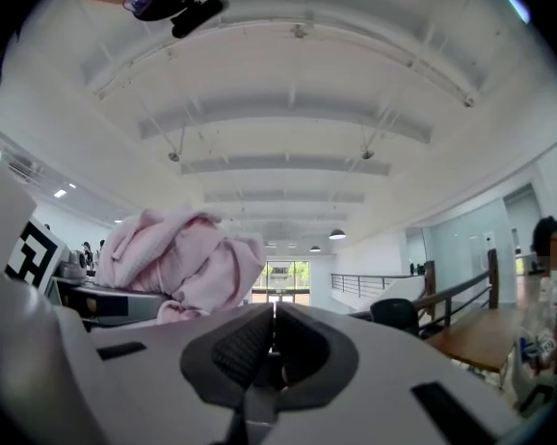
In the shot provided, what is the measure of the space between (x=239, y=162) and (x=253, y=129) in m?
1.005

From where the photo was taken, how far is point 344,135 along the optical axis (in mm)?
2467

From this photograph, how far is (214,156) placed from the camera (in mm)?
3009

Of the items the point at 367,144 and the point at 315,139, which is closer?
the point at 367,144

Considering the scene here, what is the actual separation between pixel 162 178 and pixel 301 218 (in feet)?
14.811

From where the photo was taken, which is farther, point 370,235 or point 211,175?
point 370,235

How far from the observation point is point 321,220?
5474mm

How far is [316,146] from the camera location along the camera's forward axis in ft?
9.369

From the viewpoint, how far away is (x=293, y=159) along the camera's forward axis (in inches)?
129.06

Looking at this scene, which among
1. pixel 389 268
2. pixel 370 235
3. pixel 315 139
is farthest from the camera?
pixel 370 235

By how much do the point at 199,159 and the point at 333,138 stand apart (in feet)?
9.985

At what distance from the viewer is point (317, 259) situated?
656.9cm

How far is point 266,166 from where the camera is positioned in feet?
10.746

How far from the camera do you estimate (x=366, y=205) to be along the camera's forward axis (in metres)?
4.407

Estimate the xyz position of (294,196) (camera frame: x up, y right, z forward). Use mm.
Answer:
(825, 495, 4464)

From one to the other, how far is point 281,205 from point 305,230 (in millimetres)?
2025

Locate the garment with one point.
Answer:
(179, 260)

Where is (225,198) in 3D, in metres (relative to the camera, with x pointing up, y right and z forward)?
(0.750, -1.680, 4.389)
